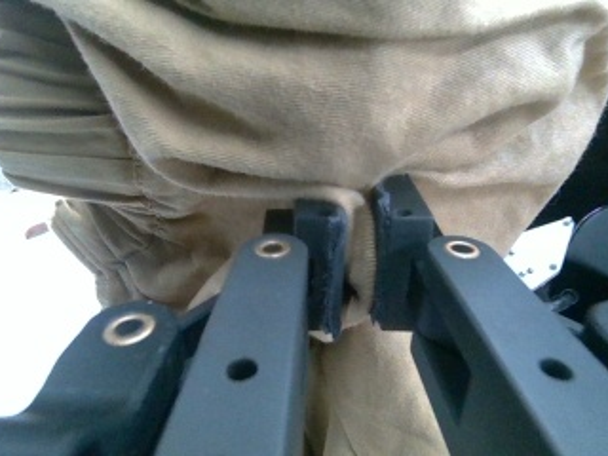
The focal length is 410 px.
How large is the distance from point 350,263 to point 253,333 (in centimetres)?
4.4

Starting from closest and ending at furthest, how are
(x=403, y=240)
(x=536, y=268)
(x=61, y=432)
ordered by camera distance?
1. (x=61, y=432)
2. (x=403, y=240)
3. (x=536, y=268)

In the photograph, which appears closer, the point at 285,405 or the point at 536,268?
the point at 285,405

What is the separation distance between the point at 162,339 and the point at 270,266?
0.024 meters

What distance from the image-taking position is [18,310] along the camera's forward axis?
34.4 cm

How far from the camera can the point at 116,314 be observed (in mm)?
67

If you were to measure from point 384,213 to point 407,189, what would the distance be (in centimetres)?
1.2

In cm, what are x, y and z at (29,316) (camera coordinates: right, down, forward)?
(-22.6, 7.3, 34.4)

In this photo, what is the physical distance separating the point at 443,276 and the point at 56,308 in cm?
37.5

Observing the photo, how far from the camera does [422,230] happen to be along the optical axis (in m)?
0.087

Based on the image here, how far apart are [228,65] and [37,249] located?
1.306ft

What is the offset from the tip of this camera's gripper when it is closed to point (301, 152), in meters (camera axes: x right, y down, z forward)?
(-0.008, -0.012, -0.015)

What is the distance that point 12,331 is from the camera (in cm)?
32.9

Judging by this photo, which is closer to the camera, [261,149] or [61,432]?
[61,432]

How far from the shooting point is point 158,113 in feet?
0.300

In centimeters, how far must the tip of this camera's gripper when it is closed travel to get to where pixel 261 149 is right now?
2.6

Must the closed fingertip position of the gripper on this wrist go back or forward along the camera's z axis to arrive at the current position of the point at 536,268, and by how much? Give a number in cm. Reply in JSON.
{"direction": "forward", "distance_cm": 20.0}

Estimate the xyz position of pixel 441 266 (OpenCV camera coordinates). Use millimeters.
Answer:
(26, 7, 76)

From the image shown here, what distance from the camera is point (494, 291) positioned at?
6.9 centimetres

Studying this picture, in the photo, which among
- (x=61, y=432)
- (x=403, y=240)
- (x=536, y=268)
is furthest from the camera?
(x=536, y=268)

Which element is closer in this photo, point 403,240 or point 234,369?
point 234,369

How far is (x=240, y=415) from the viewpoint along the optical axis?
0.159 feet

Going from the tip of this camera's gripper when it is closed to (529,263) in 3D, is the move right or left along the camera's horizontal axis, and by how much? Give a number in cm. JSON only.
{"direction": "right", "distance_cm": 16.6}

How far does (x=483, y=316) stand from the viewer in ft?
0.205

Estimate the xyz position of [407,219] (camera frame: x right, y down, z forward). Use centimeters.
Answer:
(2.2, -0.2, 8.6)

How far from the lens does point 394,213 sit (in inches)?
3.47
